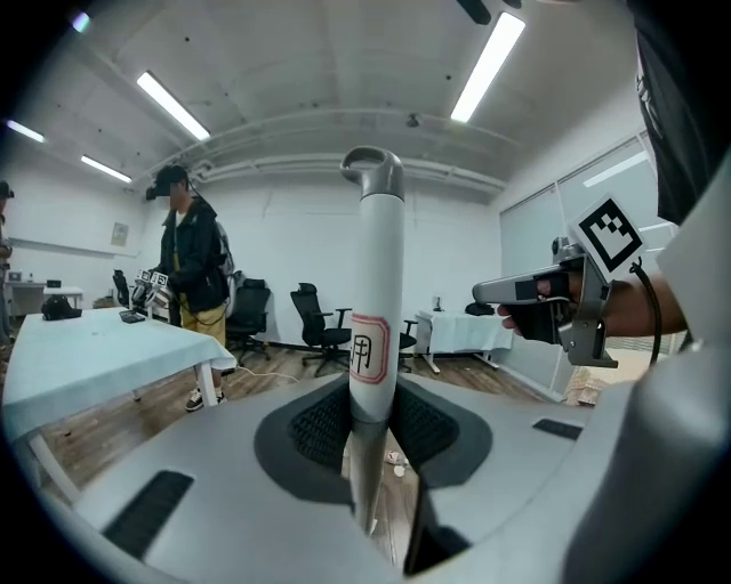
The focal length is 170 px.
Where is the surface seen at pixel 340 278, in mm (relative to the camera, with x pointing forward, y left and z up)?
(2463, 387, 156)

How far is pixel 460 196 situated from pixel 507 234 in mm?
1012

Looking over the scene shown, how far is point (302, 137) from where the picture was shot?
2.068m

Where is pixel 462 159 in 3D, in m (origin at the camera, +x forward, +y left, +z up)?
(2.118, -1.473, 2.049)

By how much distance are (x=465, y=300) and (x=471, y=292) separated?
16.6cm

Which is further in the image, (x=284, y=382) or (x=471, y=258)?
(x=471, y=258)

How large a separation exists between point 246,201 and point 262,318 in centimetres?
207.9

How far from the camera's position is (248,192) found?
7.989ft

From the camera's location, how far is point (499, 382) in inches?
64.32

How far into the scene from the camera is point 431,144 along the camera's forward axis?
199.6 centimetres

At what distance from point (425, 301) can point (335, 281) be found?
136.8cm

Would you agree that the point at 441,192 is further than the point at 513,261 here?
Yes

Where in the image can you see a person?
[189,268]

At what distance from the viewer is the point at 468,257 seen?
99.55 inches

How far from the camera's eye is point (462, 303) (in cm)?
252.6

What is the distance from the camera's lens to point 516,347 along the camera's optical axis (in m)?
1.810

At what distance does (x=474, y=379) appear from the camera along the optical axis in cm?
178.7

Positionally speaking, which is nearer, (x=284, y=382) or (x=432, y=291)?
(x=284, y=382)
